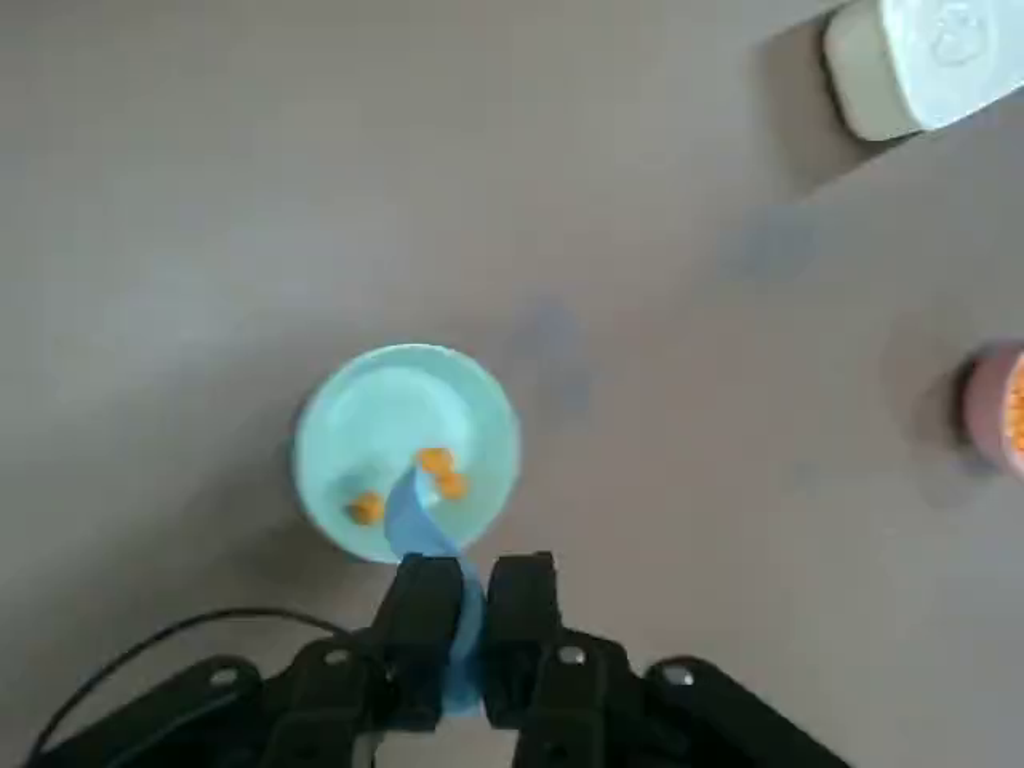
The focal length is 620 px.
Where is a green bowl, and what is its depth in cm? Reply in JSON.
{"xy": [396, 400], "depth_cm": 36.7}
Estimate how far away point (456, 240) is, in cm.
38.0
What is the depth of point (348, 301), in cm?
35.6
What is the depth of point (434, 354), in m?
0.343
